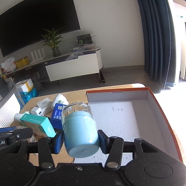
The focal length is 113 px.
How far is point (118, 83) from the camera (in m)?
1.294
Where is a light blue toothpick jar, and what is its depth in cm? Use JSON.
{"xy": [79, 130], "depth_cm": 11.3}
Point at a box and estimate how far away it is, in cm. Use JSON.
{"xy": [158, 108], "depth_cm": 24.9}
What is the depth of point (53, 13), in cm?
109.4
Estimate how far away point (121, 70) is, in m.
1.591
